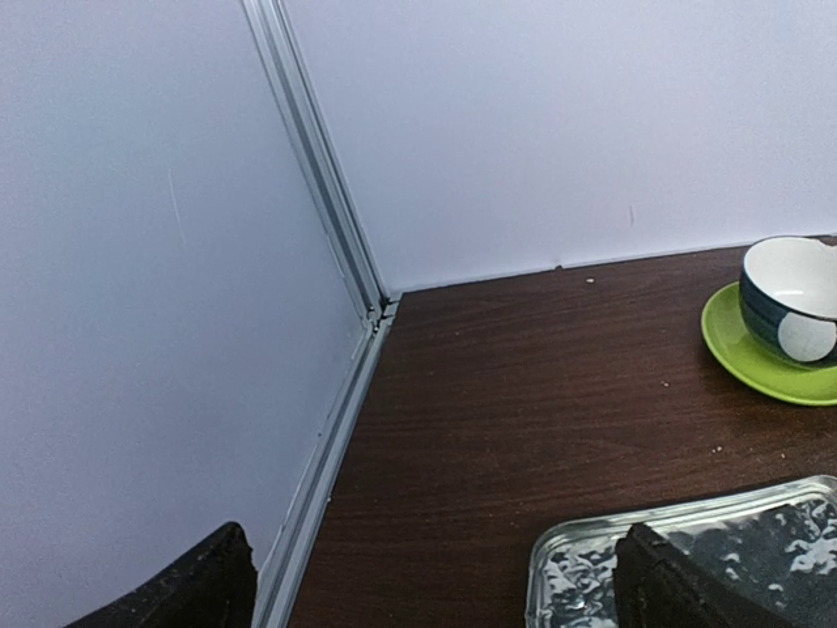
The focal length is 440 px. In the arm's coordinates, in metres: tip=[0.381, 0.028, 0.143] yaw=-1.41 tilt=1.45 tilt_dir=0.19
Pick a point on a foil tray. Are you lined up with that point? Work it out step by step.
Foil tray: at (765, 539)
Where the gripper would land, going straight down: below the image
Gap right in the image ≈ 0.145 m
Gap up in the image ≈ 0.032 m
Image right, in the arm's axes = (cos(yaw), sin(yaw)) = (cos(-1.41), sin(-1.41)) = (0.160, -0.987)
Image up, in the arm's axes = (-sin(yaw), cos(yaw)) = (0.987, 0.160)
Move = gap right × image right + gap up × image up = 0.145 × (0.160, -0.987) + 0.032 × (0.987, 0.160) = (0.055, -0.138) m
Target = tip + move = (0.381, 0.028) + (0.055, -0.138) = (0.436, -0.110) m
Distance to move = √(0.055² + (-0.138)²) = 0.149 m
Lined up (within 0.02 m)? 0.149 ≥ 0.02, so no
